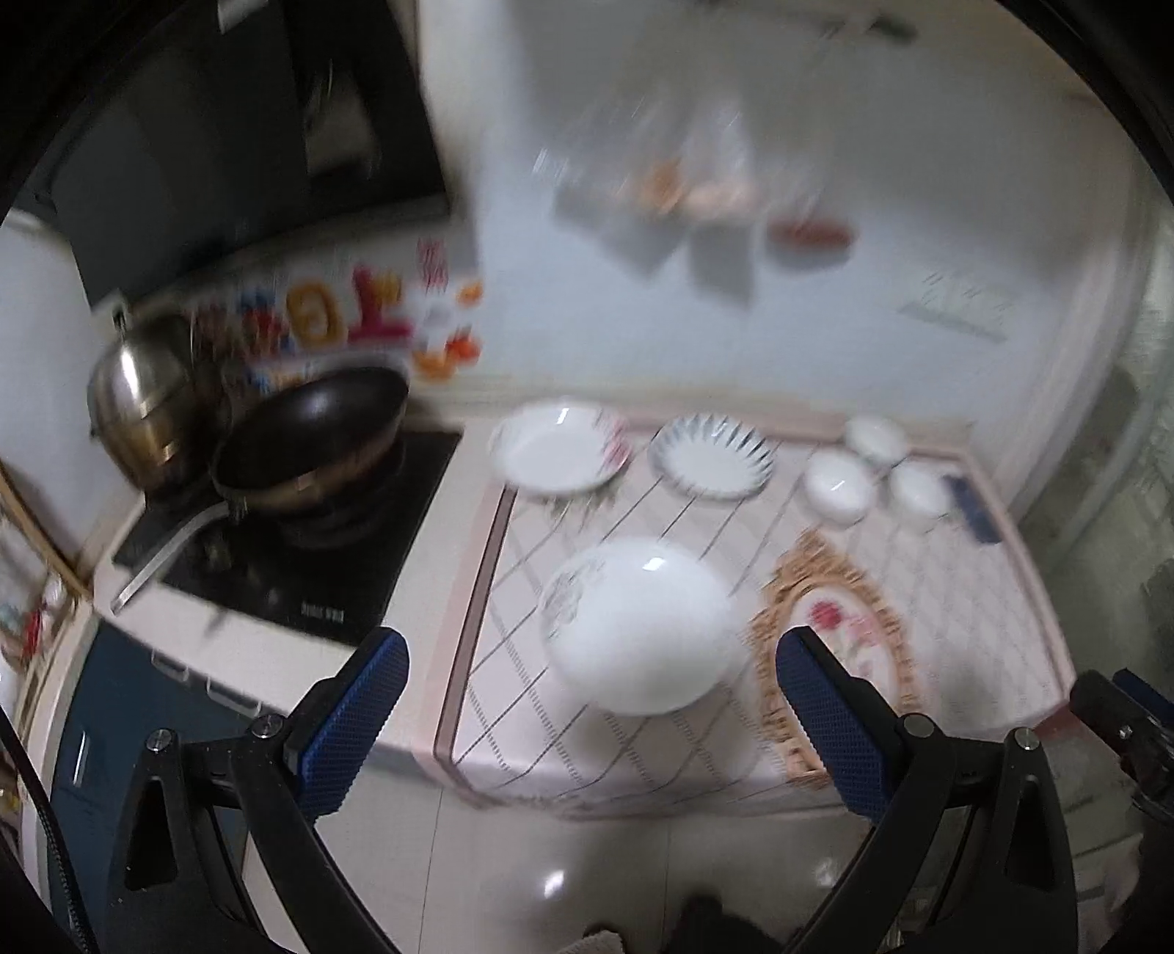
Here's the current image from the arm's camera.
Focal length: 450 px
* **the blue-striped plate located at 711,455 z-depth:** 67.2 centimeters
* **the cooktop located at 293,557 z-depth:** 53.1 centimeters
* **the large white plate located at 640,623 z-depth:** 47.5 centimeters
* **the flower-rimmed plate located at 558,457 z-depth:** 67.3 centimeters
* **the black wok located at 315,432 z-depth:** 61.5 centimeters
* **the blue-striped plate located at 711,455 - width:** 19.5 centimeters
